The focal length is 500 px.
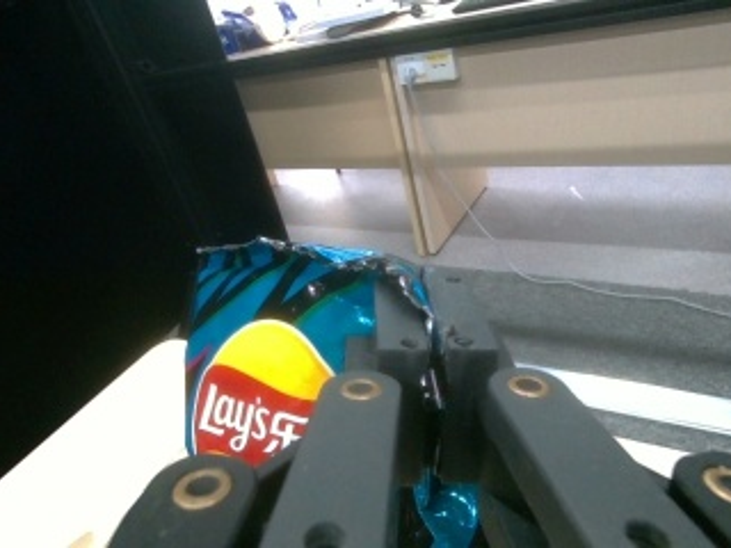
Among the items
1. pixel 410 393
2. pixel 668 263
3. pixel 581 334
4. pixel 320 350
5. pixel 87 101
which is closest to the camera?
pixel 410 393

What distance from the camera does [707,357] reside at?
1.142m

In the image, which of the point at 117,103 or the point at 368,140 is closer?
the point at 117,103

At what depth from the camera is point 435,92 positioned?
1384 mm

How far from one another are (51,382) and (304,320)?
4.309 ft

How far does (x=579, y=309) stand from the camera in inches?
53.91

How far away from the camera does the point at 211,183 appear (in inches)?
51.30

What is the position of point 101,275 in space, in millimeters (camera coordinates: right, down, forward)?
(-658, 3, 1242)

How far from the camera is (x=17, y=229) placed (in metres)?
1.082

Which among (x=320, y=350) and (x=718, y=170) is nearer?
(x=320, y=350)

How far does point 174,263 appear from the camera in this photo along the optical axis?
4.559 feet

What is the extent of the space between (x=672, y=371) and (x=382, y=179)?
1.581 meters

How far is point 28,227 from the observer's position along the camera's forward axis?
1.099 m

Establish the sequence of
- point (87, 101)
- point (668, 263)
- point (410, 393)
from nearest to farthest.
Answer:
1. point (410, 393)
2. point (87, 101)
3. point (668, 263)

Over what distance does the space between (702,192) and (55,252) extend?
1.970 meters

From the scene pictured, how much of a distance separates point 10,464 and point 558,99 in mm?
1589

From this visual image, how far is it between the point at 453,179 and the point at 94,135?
1118 millimetres

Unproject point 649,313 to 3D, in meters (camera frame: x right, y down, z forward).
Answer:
(0.750, 0.105, 1.292)

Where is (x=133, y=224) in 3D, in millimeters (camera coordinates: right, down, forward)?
(-598, -127, 1285)

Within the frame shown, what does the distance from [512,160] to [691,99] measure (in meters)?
0.439

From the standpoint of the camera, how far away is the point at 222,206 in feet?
4.386

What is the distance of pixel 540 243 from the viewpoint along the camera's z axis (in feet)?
5.441

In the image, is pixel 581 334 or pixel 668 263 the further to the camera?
pixel 668 263
